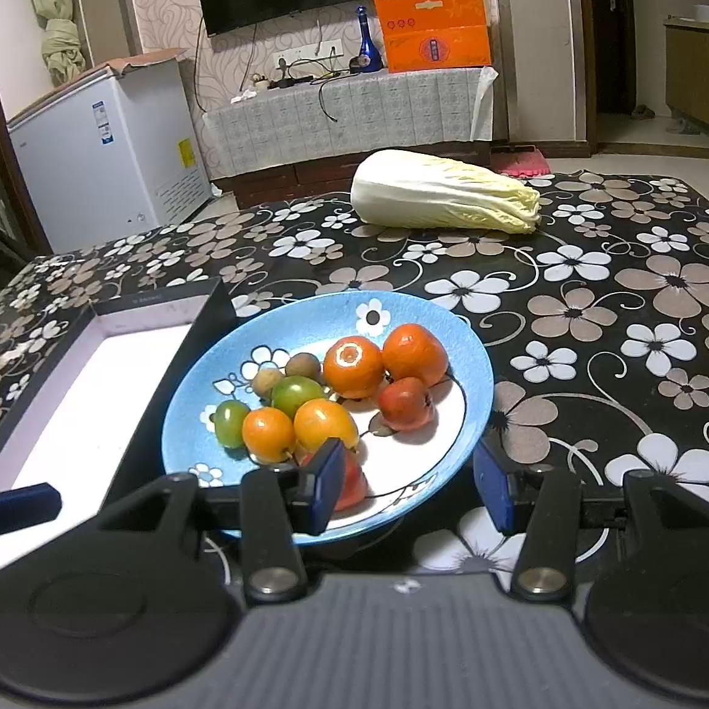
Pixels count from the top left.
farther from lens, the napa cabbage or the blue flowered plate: the napa cabbage
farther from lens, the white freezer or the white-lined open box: the white freezer
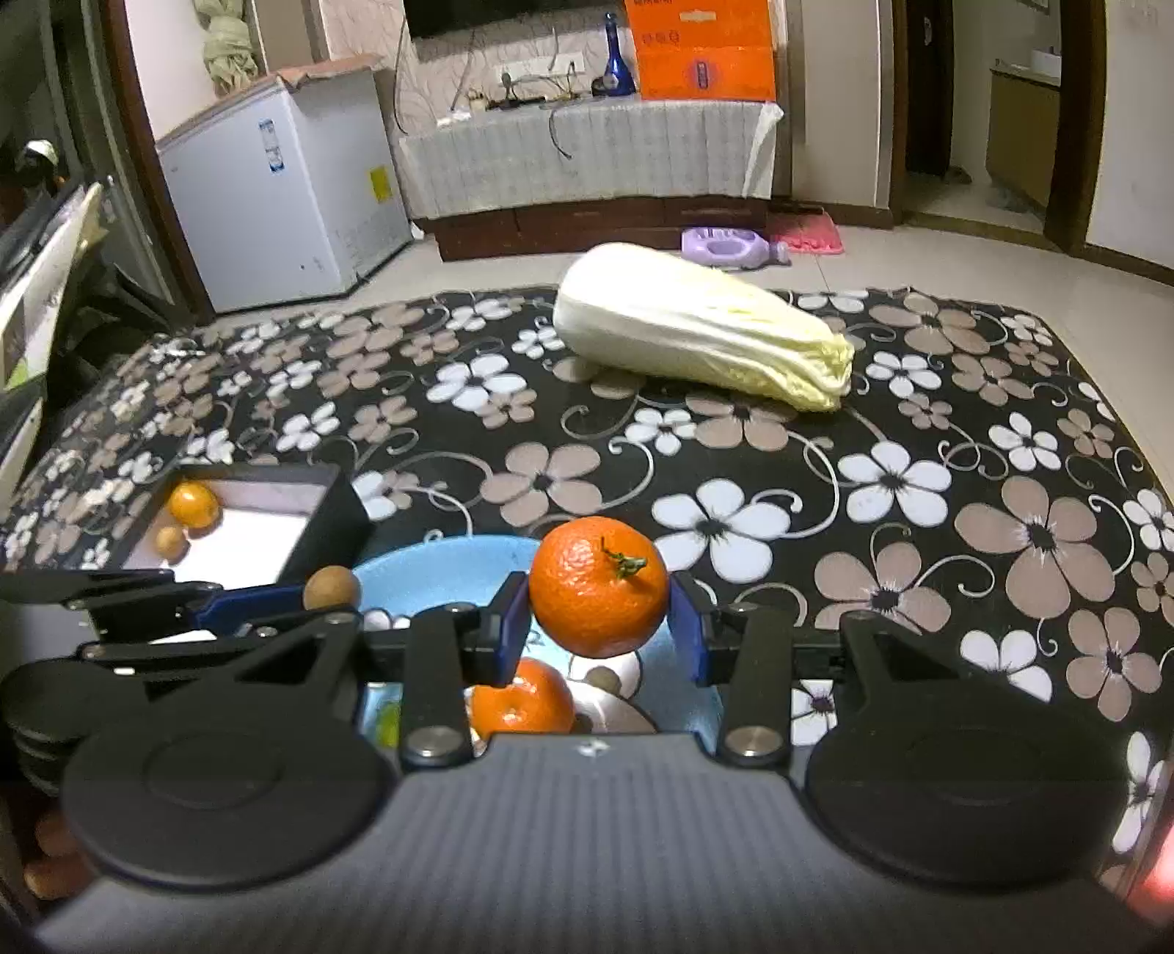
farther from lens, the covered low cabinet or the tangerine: the covered low cabinet
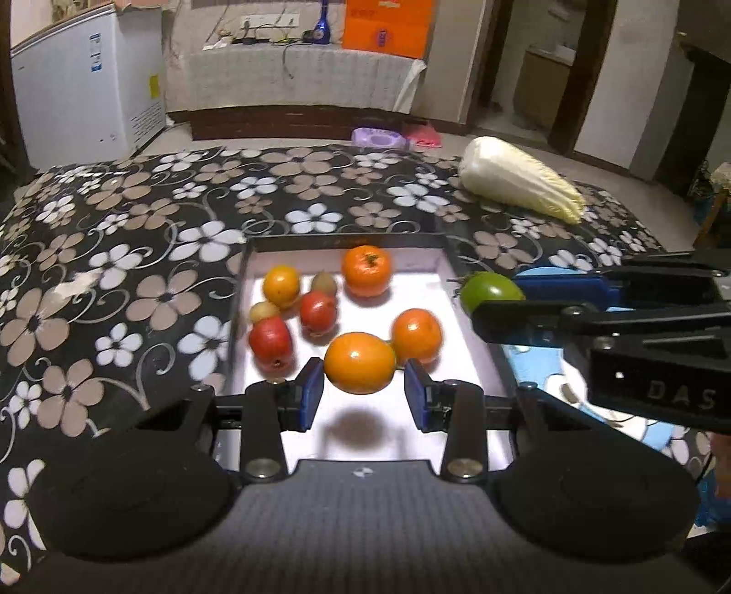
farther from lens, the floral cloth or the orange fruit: the floral cloth
